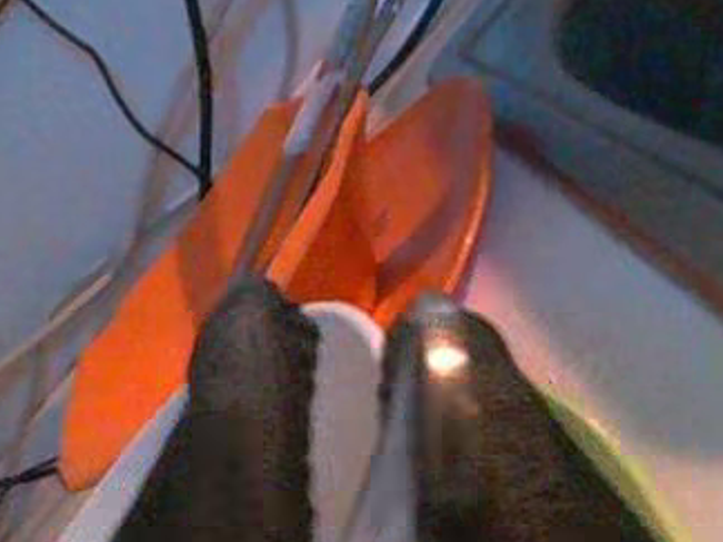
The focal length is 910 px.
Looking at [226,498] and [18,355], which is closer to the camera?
[226,498]

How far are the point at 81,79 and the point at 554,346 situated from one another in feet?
1.162

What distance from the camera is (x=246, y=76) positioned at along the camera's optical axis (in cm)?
52.8

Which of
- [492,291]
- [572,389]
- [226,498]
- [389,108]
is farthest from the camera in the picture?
[389,108]

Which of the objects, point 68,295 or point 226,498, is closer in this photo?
point 226,498

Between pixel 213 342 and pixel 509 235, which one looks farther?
pixel 509 235

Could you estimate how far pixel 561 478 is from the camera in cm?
6.9

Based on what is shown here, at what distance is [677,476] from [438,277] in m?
0.139

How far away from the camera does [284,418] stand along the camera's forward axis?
0.075 metres

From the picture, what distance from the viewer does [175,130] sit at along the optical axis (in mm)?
519

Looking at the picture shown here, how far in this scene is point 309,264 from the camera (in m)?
0.282

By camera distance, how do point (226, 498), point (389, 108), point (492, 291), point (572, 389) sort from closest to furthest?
point (226, 498), point (572, 389), point (492, 291), point (389, 108)

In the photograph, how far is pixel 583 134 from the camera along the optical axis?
1.030ft

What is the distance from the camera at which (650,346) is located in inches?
8.69

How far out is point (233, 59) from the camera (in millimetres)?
523

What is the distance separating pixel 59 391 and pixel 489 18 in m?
0.353

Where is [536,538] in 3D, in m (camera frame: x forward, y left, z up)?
(0.065, -0.012, -0.019)

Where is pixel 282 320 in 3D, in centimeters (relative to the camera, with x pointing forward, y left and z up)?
(8.9, 0.8, -0.5)

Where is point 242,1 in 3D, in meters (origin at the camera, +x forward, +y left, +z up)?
(0.511, 0.069, 0.154)

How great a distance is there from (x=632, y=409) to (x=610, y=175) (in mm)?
94

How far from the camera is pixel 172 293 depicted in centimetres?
42.7

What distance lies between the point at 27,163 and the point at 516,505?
0.507 metres

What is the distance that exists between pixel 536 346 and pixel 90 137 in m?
0.347
